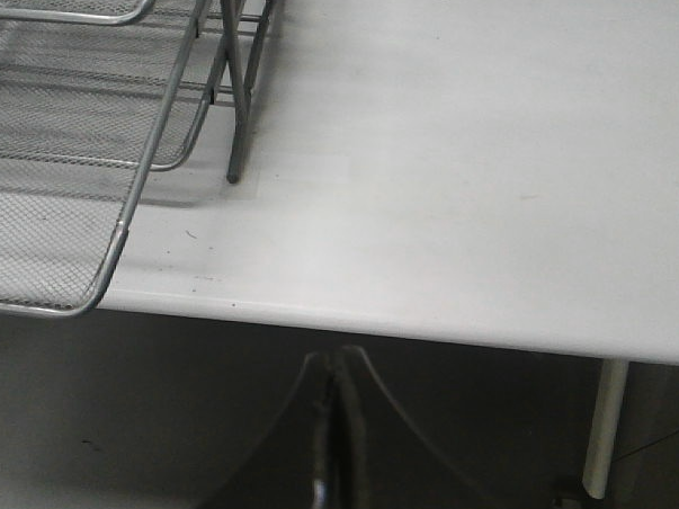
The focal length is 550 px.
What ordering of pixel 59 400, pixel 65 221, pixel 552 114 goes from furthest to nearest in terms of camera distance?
pixel 59 400, pixel 552 114, pixel 65 221

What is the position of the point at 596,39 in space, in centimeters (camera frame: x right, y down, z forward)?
(25.1, -21.0, 54.8)

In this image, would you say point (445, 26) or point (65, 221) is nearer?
point (65, 221)

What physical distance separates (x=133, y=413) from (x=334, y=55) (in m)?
0.814

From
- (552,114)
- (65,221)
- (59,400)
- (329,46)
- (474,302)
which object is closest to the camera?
(474,302)

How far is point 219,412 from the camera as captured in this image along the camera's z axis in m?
1.057

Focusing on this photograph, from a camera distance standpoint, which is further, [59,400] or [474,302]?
[59,400]

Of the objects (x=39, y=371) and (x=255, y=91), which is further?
(x=39, y=371)

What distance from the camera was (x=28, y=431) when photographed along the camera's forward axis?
3.417 ft

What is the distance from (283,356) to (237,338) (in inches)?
3.73

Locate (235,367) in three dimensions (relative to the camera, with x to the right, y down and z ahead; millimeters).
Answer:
(-204, 223, 1096)

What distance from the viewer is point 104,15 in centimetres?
31.5

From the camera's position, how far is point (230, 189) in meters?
0.452

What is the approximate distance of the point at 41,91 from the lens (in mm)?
497

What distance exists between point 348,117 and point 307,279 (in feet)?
0.546

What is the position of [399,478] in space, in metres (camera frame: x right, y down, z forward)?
(0.007, 0.028, 0.070)

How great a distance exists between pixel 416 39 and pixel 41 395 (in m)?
0.964

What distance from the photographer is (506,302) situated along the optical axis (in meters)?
0.404

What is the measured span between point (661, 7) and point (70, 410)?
1116 mm

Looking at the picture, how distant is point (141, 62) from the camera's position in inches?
20.29

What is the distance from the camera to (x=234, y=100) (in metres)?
0.455

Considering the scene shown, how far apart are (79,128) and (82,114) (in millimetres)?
17

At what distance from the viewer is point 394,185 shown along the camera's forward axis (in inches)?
17.97
